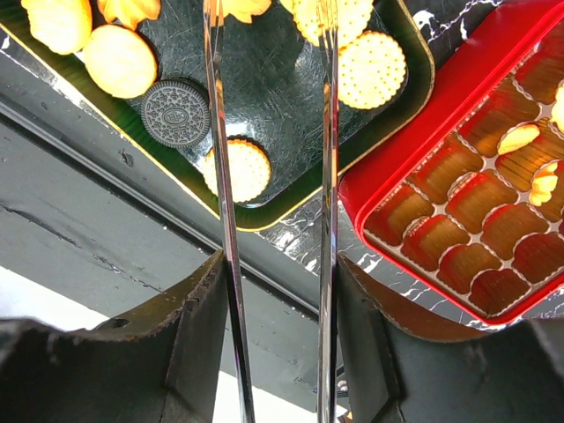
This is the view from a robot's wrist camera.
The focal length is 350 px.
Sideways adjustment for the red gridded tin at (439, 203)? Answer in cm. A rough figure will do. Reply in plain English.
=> The lateral shift required before the jaws line up with the red gridded tin at (439, 203) is 11 cm right.
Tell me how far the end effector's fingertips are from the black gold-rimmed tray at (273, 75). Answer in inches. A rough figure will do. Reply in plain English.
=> Measured from the fingertips, the black gold-rimmed tray at (273, 75) is 5 in away.
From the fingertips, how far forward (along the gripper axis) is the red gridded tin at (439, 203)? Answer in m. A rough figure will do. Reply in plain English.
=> Moving straight along its axis, the tool tip reaches the level of the red gridded tin at (439, 203) after 0.08 m.
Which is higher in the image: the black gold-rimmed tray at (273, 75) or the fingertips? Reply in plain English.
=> The black gold-rimmed tray at (273, 75) is higher in the image.
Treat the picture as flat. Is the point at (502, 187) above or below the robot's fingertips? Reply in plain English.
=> In the picture, the point at (502, 187) is above the robot's fingertips.
